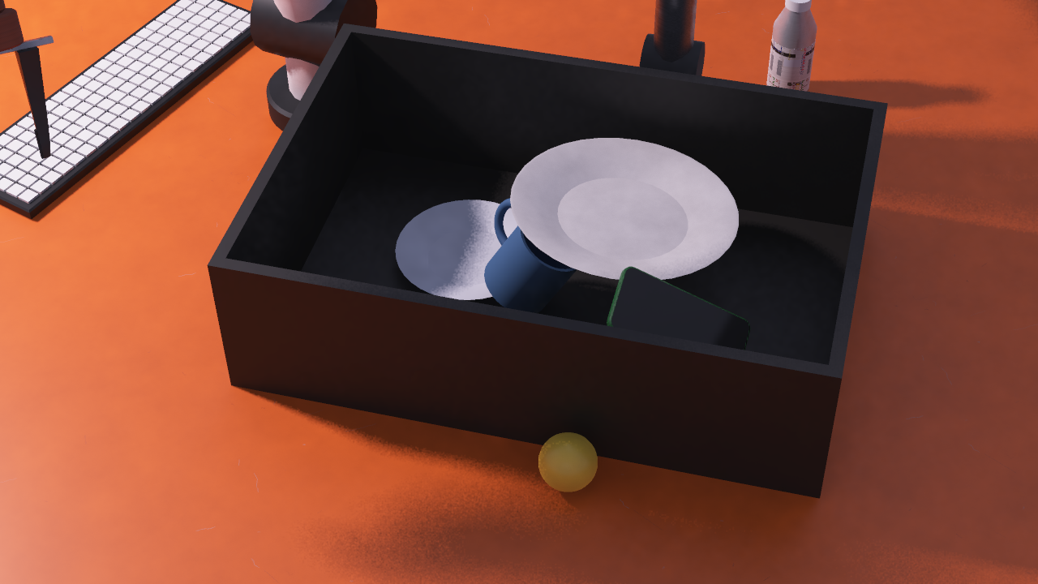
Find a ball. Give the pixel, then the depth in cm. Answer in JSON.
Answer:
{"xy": [568, 461], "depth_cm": 156.8}

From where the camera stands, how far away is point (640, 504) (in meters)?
1.595

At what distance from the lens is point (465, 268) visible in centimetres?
181.8

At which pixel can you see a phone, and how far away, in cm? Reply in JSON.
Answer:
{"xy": [673, 312], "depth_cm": 163.1}

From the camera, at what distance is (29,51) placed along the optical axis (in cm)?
145.9

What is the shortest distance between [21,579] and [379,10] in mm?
931

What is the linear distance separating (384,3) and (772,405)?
90.9cm

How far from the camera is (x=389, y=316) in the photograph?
5.164 feet

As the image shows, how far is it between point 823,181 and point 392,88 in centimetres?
49.3

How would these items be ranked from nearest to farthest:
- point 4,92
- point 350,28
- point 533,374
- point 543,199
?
point 533,374 < point 543,199 < point 350,28 < point 4,92

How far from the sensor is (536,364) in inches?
61.73

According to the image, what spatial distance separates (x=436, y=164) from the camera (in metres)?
1.948

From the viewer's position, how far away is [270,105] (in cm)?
198.8

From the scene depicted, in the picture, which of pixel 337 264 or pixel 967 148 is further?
pixel 967 148

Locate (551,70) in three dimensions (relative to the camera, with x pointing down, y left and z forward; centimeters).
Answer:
(-24.1, -3.6, 181.7)

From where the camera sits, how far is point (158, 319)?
1777 mm

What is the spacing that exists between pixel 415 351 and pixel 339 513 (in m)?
0.169

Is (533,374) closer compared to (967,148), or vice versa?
(533,374)

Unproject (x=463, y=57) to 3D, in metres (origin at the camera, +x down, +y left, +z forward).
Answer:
(-0.257, 0.061, 1.836)
